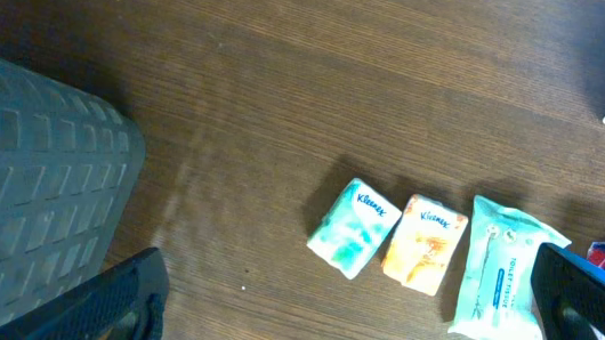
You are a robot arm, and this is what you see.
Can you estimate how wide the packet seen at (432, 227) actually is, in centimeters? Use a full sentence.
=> The real width of the packet seen at (432, 227) is roughly 5.2 cm.
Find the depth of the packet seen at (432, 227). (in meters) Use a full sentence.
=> From the lens, the packet seen at (432, 227) is about 0.328 m away.
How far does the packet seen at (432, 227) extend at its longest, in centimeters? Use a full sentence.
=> At its longest, the packet seen at (432, 227) measures roughly 7.8 cm.
